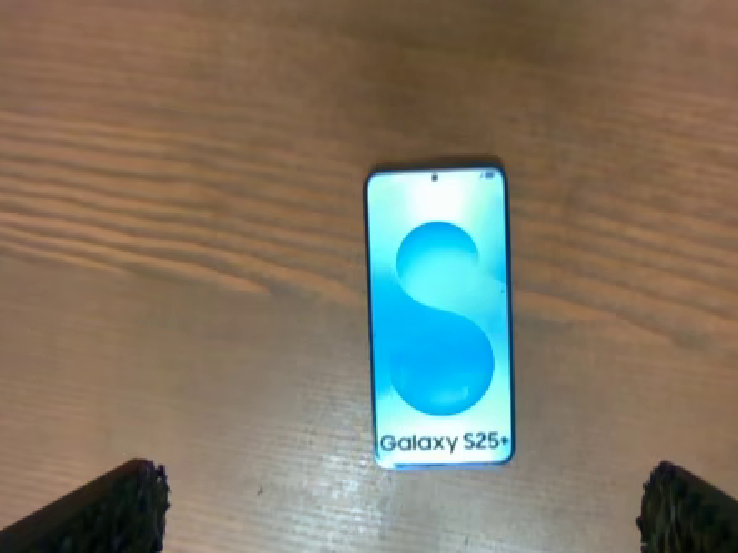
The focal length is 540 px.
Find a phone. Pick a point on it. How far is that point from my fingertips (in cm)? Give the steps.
Where the fingertips would meet: pixel (401, 492), depth ~ 9.5 cm
Phone: pixel (438, 224), depth ~ 28.1 cm
Forward = object depth - fingertip depth = 28.1 - 9.5 = 18.6 cm
Right of the fingertips ~ 1.7 cm
Down from the fingertips ~ -7.3 cm
Distance = sqrt(forward**2 + right**2 + down**2) = sqrt(18.6**2 + 1.7**2 + (-7.3)**2) = 20.1 cm
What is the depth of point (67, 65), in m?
0.292
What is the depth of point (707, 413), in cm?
29.2
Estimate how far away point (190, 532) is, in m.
0.302
